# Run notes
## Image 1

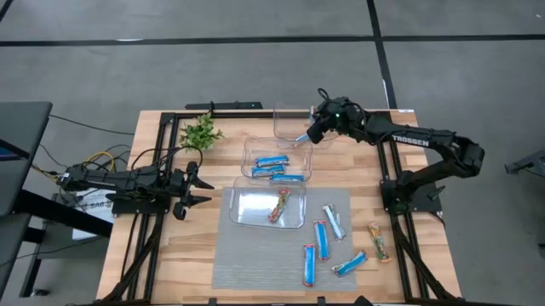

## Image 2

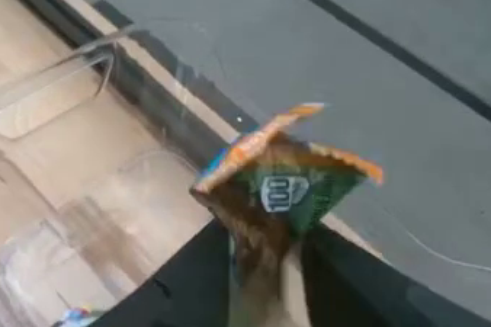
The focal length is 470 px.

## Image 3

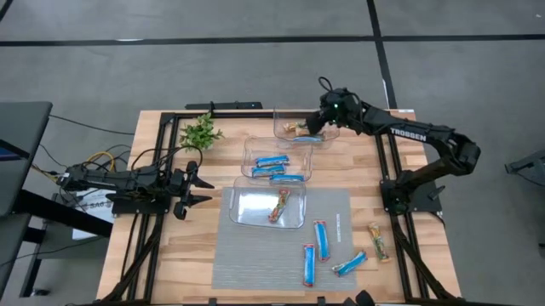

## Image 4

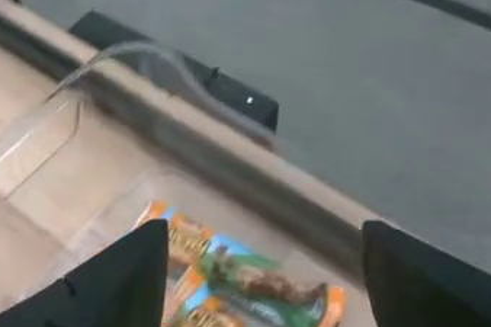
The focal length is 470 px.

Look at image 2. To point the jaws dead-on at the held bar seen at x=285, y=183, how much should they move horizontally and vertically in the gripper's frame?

Right: 0.002m, up: 0.017m

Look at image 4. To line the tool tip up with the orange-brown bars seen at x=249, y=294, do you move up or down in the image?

Down

